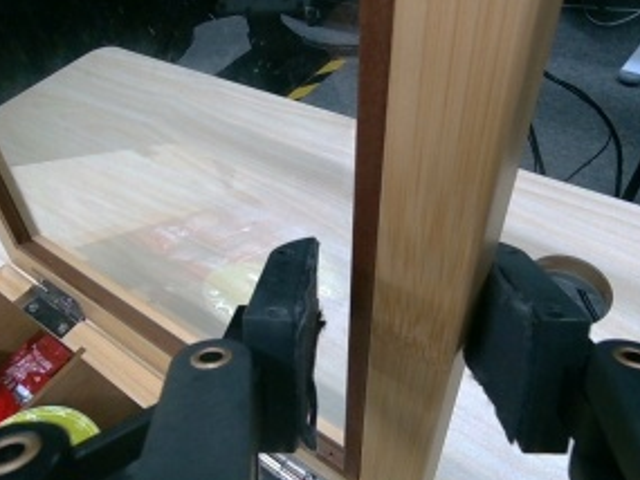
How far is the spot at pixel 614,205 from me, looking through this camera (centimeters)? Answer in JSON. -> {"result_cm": 30.6}
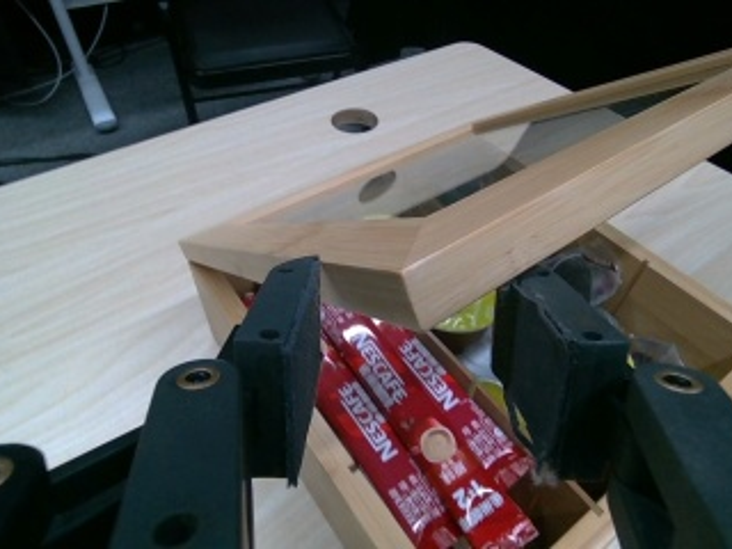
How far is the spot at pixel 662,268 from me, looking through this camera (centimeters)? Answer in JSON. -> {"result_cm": 28.4}
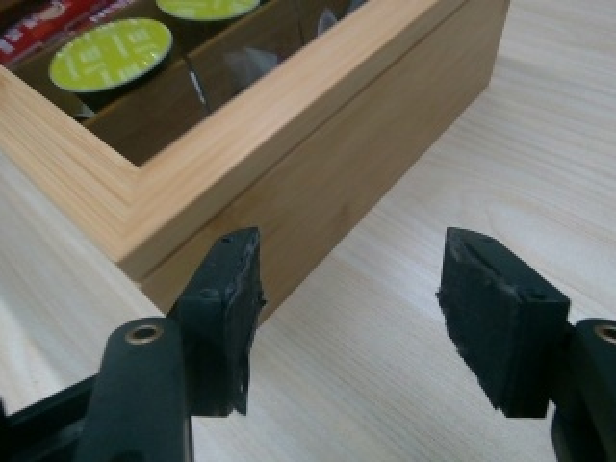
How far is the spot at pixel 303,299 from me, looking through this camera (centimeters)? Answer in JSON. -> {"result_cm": 19.1}
